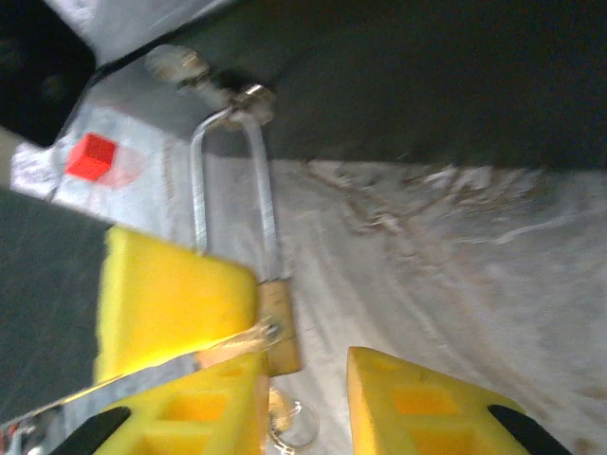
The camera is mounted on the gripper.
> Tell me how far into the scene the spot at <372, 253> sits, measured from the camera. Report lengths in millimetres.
134 mm
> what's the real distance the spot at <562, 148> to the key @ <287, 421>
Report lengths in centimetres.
12.7 cm
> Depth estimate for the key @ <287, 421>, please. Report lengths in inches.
5.5 in
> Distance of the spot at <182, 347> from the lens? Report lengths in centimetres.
8.8 cm
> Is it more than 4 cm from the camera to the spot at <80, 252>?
yes
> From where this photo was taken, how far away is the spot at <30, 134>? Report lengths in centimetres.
12.5 cm
